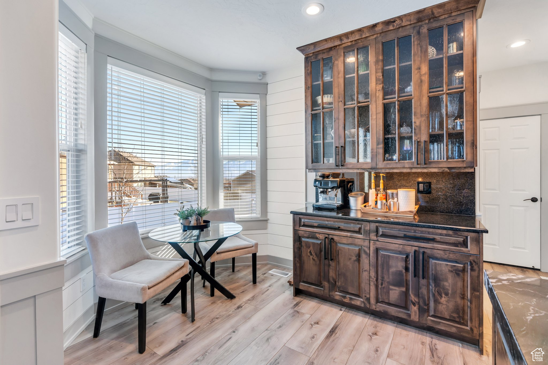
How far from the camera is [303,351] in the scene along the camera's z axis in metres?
1.93

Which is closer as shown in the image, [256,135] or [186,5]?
[186,5]

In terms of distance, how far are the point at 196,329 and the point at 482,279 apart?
2289 millimetres

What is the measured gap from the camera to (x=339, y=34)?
2.63 m

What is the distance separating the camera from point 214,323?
90.4 inches

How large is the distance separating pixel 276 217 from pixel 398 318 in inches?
76.2

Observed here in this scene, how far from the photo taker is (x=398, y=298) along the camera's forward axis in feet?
7.23

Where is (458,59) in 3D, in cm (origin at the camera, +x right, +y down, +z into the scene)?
(154, -103, 214)

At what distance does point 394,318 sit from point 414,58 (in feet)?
7.67

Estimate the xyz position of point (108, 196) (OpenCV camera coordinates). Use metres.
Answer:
(-1.65, 0.14, 2.54)

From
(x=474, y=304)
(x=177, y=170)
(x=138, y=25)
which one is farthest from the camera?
(x=177, y=170)

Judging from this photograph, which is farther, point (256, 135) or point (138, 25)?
point (256, 135)

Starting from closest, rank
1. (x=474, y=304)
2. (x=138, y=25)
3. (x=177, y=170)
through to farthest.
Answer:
(x=474, y=304)
(x=138, y=25)
(x=177, y=170)

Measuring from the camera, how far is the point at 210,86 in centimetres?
363

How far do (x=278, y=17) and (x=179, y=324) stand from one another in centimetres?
296

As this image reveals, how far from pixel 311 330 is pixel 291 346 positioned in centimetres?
27

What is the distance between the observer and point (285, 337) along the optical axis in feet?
6.89

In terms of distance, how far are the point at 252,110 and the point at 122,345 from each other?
307cm

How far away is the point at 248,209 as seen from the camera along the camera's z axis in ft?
12.4

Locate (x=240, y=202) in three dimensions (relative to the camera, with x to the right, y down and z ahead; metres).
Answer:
(-0.48, 0.29, 3.75)

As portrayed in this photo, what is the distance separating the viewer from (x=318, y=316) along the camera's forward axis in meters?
2.41

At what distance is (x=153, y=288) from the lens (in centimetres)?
202

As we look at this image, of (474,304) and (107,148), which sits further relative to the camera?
(107,148)
